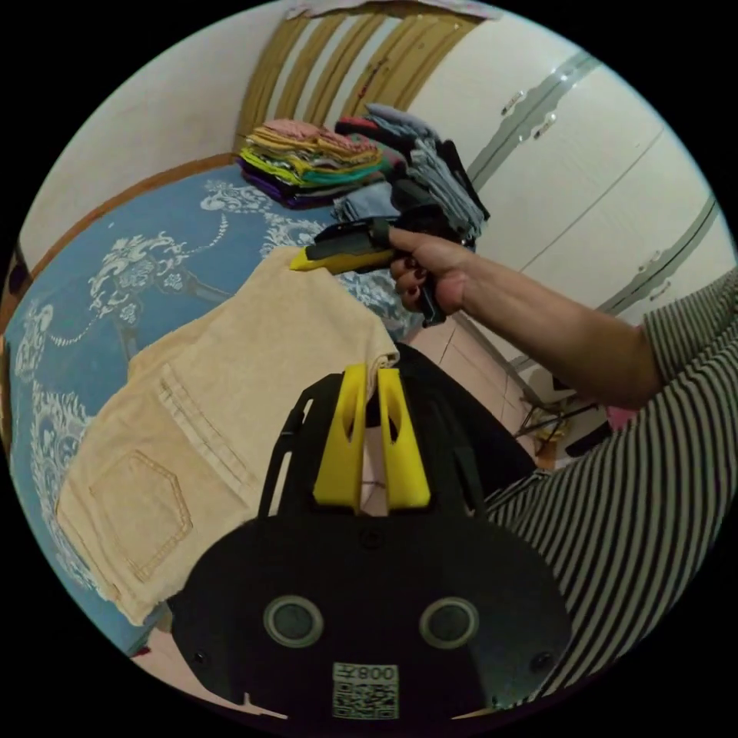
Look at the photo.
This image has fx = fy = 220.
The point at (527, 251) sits 106.9 centimetres from the camera.
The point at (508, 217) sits 99.0 centimetres from the camera.
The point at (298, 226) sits 55.3 centimetres from the camera.
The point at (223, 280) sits 38.7 centimetres from the camera.
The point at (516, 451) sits 30.8 centimetres from the camera.
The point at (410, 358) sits 42.6 centimetres from the camera.
